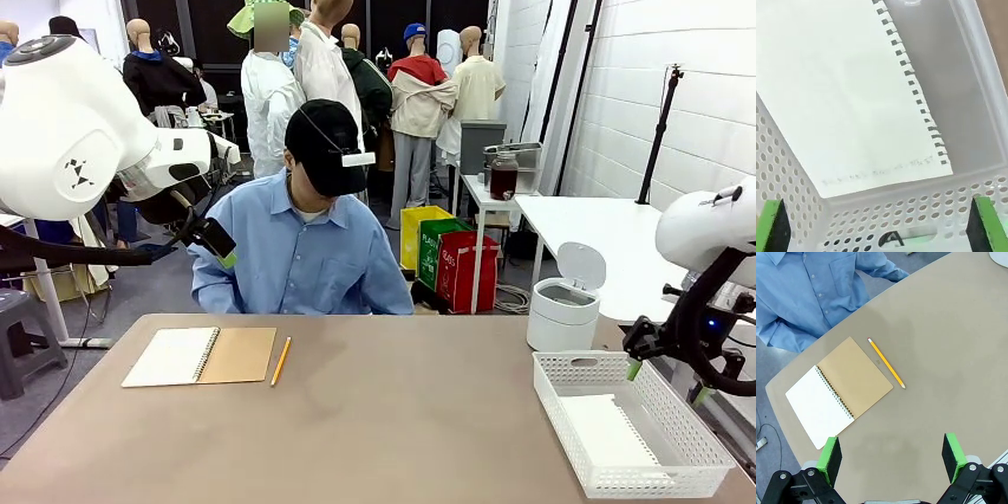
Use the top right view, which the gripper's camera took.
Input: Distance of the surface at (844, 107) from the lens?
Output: About 10.6 inches
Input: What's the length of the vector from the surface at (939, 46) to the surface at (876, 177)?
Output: About 5.4 inches
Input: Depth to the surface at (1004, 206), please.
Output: About 9.4 inches
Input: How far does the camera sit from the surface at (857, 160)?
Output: About 11.6 inches
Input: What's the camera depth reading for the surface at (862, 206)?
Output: About 12.4 inches
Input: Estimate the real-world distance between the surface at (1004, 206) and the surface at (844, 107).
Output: About 6.1 inches
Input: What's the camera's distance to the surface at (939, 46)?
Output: About 9.1 inches
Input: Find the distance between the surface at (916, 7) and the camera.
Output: About 8.6 inches
